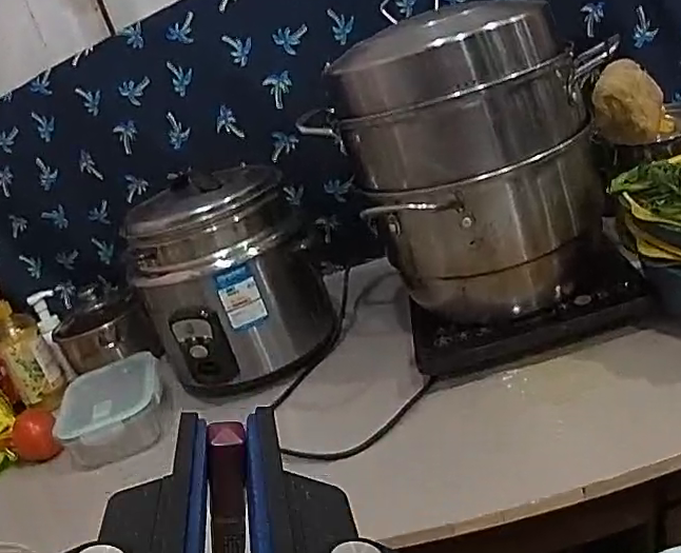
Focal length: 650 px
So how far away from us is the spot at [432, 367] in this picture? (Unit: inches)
28.1 in

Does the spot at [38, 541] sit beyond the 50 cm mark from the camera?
Yes

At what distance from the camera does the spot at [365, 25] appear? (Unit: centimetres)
93.4 cm

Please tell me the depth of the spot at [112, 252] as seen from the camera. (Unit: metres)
1.133 m

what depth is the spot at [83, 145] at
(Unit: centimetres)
103.2 cm

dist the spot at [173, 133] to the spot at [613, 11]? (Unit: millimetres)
721 mm

